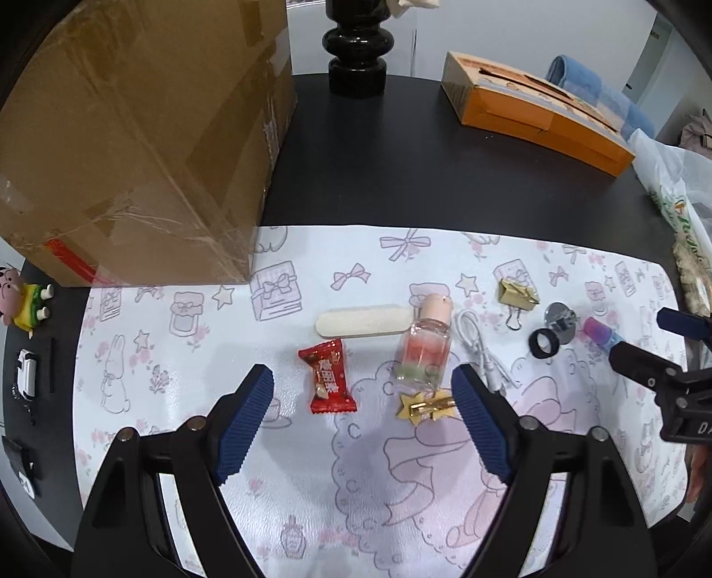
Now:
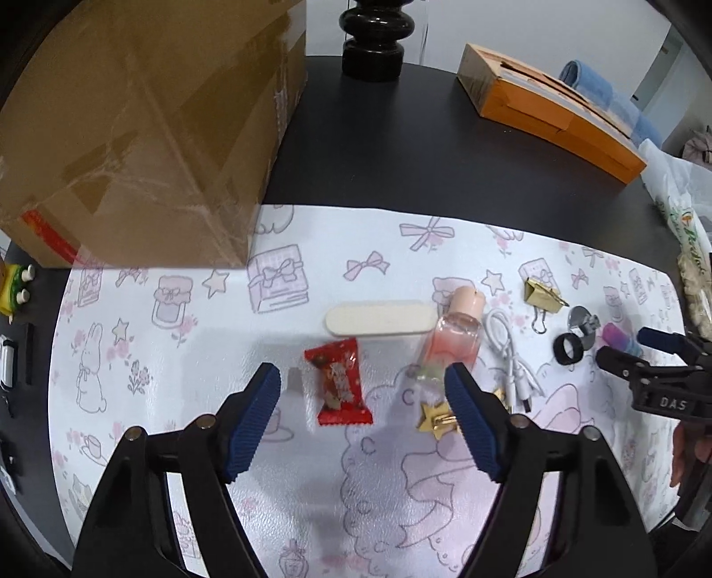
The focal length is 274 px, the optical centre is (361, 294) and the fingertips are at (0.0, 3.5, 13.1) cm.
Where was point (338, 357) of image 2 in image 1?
[326, 355]
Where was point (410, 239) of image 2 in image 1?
[389, 250]
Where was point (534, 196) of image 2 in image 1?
[514, 199]
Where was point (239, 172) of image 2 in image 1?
[237, 204]
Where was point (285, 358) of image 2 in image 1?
[283, 357]
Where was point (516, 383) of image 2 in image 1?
[487, 376]
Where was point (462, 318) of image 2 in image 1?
[431, 319]
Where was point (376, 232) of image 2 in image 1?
[359, 246]
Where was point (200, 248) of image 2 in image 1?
[208, 269]
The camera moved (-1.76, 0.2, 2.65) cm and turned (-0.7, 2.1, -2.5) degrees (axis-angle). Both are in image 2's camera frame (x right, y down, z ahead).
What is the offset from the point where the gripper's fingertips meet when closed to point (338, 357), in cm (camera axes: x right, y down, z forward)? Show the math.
Same point in image 1: (326, 355)
Lens distortion: small
Without the rotation = (326, 355) rotated by (0.7, -2.1, 2.5) degrees = (313, 350)
Disparity in x = 313 - 338 = -25 px
Pixels from centre = 313 - 361 = -48 px
Depth = (focal length × move right - pixels from centre × move ahead) / disparity = (274 × (-1.76) - (-48) × 2.65) / (-25) = (-482.24 - (-127.2)) / (-25) = -355.04 / (-25) = 14.2 cm
Right of the camera = (x - centre x) × depth / focal length = (338 - 361) × 14.2 / 274 = -1.2 cm
Down from the camera = (y - centre y) × depth / focal length = (357 - 294) × 14.2 / 274 = 3.3 cm
From the fingertips = (right, down, depth) - fingertips = (-1.2, 3.3, 14.2) - (0.0, 3.5, 13.1) = (-1.2, -0.2, 1.1) cm
Between the fingers? maybe
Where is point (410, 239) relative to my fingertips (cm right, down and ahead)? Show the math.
Same point in image 1: (389, 250)
Lens distortion: small
Without the rotation = (389, 250) rotated by (0.7, -2.1, 2.5) degrees = (381, 248)
Disparity in x = 381 - 410 = -29 px
Pixels from centre = 381 - 361 = 20 px
Depth = (focal length × move right - pixels from centre × move ahead) / disparity = (274 × (-1.76) - 20 × 2.65) / (-29) = (-482.24 - 53) / (-29) = -535.24 / (-29) = 18.5 cm
Right of the camera = (x - centre x) × depth / focal length = (410 - 361) × 18.5 / 274 = 3.3 cm
Down from the camera = (y - centre y) × depth / focal length = (239 - 294) × 18.5 / 274 = -3.7 cm
From the fingertips = (right, down, depth) - fingertips = (3.3, -3.7, 18.5) - (0.0, 3.5, 13.1) = (3.3, -7.2, 5.4) cm
Between the fingers? no
